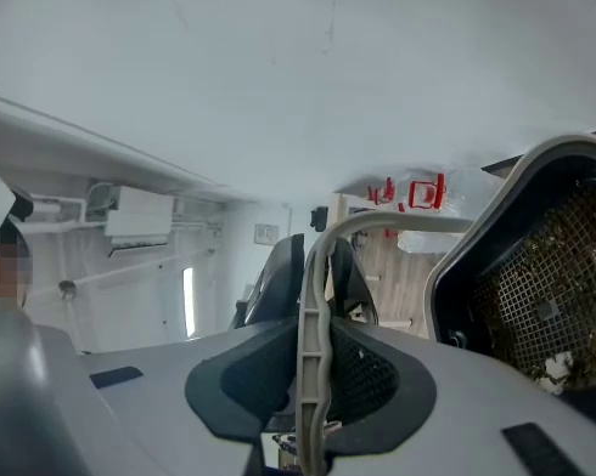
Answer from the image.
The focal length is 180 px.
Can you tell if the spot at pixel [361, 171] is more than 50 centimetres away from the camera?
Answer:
yes
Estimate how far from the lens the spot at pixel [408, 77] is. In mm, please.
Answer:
279 millimetres
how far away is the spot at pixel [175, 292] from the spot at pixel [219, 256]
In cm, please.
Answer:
139.4 centimetres
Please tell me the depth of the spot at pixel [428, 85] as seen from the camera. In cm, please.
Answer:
28.0 centimetres
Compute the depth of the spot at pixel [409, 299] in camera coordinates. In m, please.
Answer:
1.482 metres
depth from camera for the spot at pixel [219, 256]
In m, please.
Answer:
4.442 metres
